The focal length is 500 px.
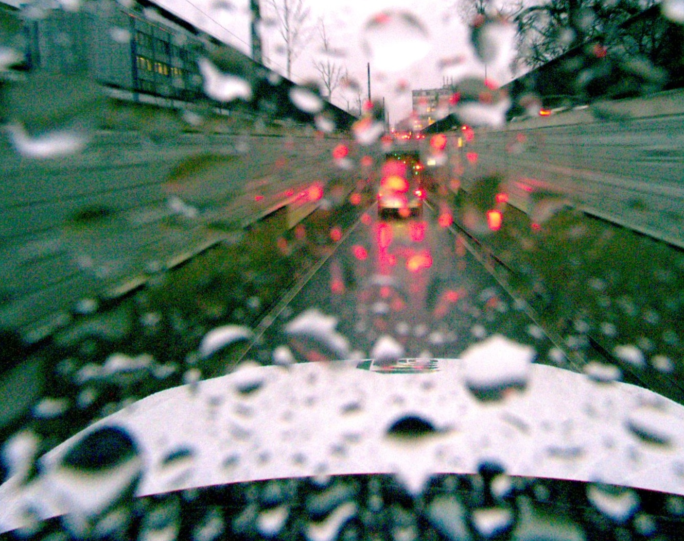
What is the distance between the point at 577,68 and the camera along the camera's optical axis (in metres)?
7.22

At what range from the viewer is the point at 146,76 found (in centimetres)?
469

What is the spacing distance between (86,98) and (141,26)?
1.42m

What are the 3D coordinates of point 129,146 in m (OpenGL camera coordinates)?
(-1.69, 1.01, -4.09)

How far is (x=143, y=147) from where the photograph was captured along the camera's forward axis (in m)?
4.23

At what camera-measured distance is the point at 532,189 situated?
9627 millimetres

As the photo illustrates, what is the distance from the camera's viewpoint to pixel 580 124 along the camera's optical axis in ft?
22.3

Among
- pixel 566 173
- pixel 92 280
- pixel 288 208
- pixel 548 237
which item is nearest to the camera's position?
pixel 92 280

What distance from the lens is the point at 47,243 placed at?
10.6 ft

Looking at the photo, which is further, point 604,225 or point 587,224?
point 587,224

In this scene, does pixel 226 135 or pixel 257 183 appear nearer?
pixel 226 135

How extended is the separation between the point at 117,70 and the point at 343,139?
48.8ft

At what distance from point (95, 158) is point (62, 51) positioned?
802mm

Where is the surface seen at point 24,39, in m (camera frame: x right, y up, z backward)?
(-2.04, 1.48, -3.22)

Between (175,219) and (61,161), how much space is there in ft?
5.23

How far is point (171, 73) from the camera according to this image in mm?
5126

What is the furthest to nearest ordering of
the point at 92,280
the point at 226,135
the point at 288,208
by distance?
the point at 288,208, the point at 226,135, the point at 92,280

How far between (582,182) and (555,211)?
4.73 ft

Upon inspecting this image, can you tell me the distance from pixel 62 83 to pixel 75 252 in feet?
3.84

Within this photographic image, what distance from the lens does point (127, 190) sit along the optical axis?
160 inches

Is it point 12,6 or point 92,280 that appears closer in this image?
point 12,6

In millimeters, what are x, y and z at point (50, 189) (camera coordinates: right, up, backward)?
(-1778, 515, -3230)

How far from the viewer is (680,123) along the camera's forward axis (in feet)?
14.1
